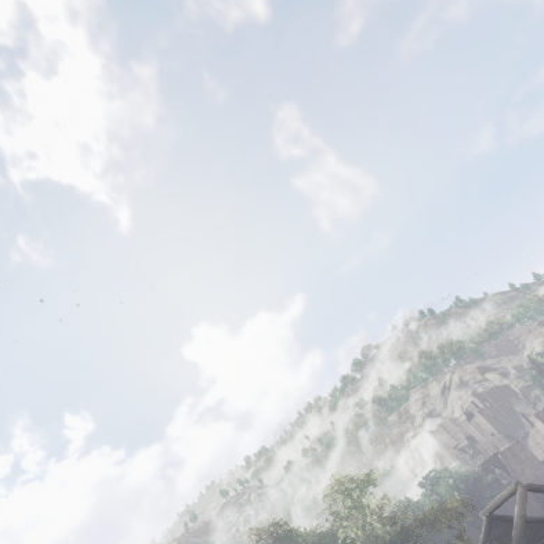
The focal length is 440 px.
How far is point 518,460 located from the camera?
6686 centimetres

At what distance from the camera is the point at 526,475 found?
215 feet

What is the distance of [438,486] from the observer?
2598 inches

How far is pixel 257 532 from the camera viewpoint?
21900mm

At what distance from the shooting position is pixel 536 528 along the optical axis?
2653cm

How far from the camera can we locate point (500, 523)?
2647 centimetres
